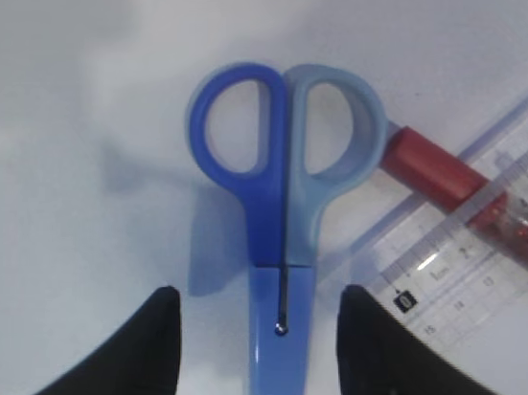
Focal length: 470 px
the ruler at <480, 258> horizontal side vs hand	Right.
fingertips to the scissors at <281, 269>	1.5 centimeters.
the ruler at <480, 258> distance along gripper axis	1.5 centimeters.
